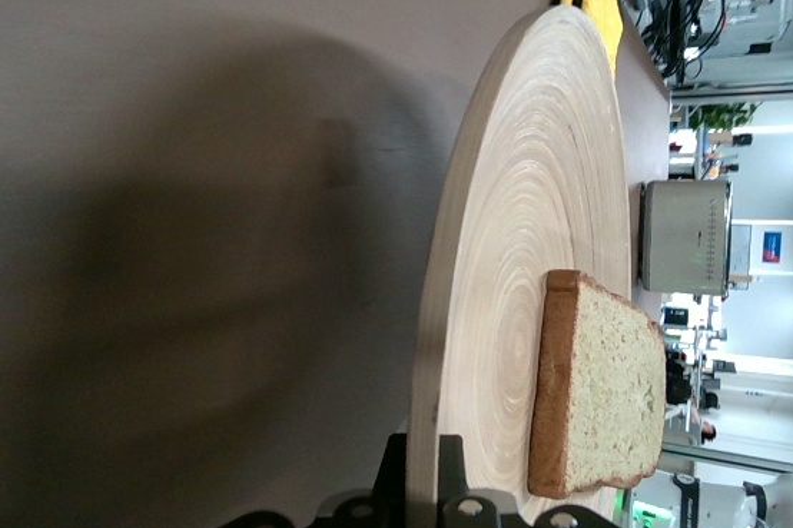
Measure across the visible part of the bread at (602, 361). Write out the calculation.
Real span ≈ 10.7 cm
Edges: (590, 489), (610, 293)
Span in the image = √((610 - 590)² + (489 - 293)²) = 197 px
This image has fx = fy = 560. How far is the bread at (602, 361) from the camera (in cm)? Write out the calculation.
Distance from the camera = focal length × real span / span in the image = 560 × 10.7 / 197 = 30.4 cm
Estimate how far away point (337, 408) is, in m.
0.244
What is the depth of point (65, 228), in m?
0.138
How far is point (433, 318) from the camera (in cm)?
13.1
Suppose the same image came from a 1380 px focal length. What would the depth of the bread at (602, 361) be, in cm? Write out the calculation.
Distance from the camera = focal length × real span / span in the image = 1380 × 10.7 / 197 = 75.0 cm
